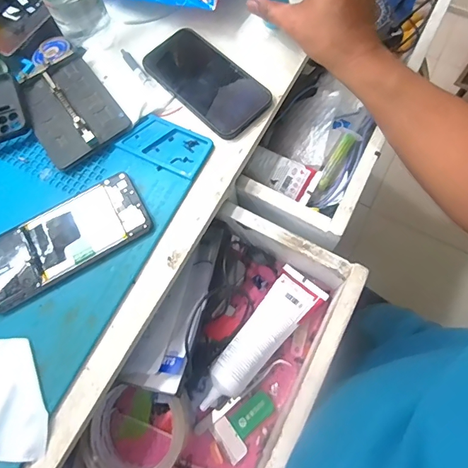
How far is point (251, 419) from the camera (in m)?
0.407
